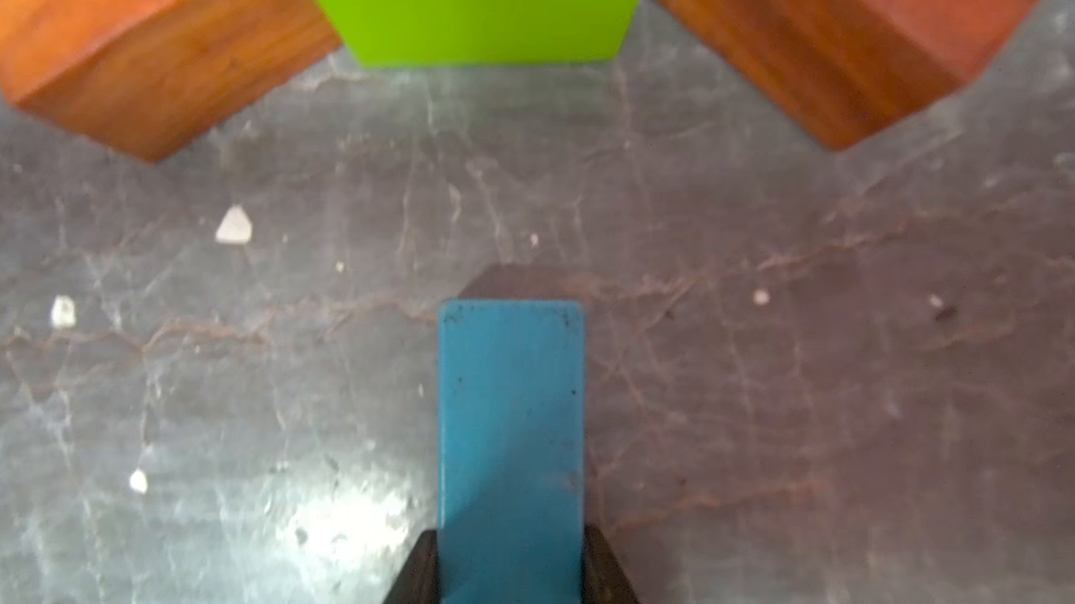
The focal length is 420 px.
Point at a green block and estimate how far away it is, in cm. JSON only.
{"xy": [416, 8], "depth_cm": 8.1}
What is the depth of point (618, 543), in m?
0.098
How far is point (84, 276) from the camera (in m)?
0.104
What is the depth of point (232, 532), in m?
0.102
